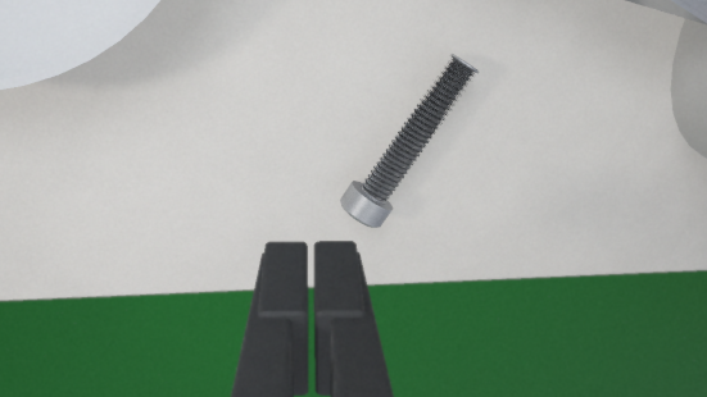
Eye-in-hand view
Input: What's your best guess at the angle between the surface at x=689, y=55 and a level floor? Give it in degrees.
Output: 90 degrees
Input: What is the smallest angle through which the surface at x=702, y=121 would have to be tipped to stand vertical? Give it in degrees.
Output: 0 degrees
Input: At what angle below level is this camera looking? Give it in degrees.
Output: 55 degrees
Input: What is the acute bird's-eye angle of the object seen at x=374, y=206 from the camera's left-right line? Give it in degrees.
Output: 55 degrees
